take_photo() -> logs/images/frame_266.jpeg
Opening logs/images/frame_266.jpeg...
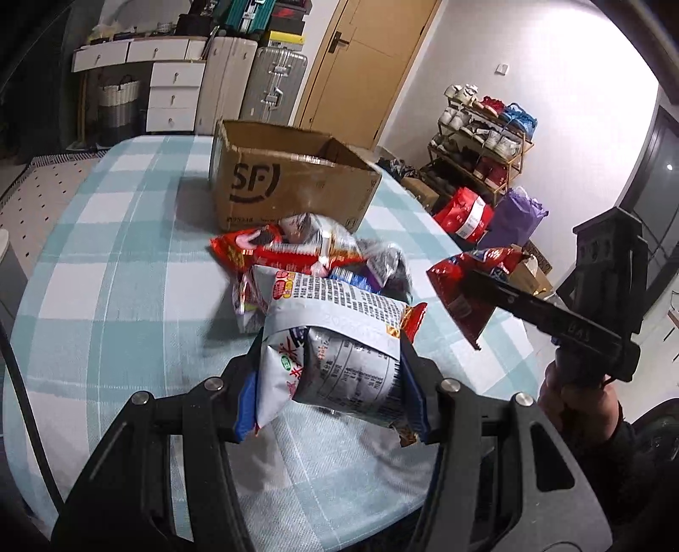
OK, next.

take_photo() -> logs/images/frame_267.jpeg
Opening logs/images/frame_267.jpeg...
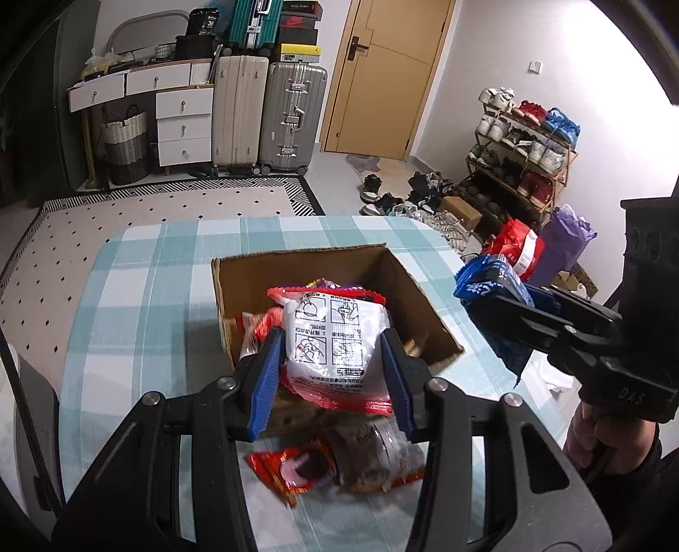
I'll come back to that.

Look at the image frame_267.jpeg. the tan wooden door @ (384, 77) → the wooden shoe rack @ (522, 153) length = 52.5 inches
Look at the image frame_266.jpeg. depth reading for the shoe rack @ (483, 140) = 50.9 inches
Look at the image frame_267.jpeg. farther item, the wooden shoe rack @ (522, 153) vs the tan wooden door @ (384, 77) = the tan wooden door
